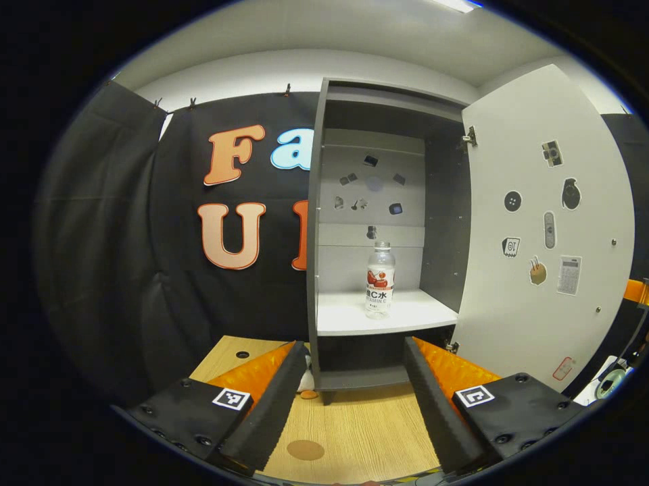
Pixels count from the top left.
<question>Length of the straight line joining point (319, 267) and point (241, 304)? I need it in inches. Digits only.</question>
<answer>17.9</answer>
<question>Distance of point (241, 304) from the lens? I need it in inches. Digits only.</question>
<answer>35.0</answer>
<question>Looking at this photo, what's the depth of point (330, 173)? I need it in inches. Digits only.</question>
<answer>27.1</answer>
